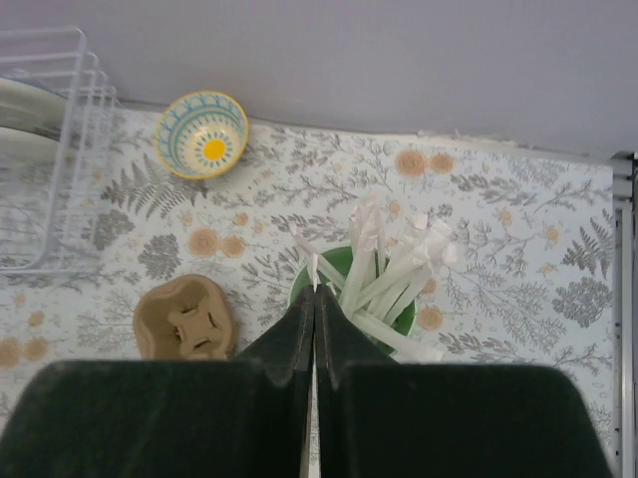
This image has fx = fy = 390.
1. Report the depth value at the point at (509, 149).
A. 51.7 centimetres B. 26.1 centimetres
A
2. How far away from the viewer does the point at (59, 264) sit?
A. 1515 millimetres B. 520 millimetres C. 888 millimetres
B
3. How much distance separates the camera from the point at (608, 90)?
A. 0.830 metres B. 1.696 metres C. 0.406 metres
C
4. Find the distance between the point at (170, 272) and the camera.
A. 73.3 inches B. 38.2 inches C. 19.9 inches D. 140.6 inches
C
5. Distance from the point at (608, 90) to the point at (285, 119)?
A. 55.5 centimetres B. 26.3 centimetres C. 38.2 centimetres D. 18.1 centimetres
C
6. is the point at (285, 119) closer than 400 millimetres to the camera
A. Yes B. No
B
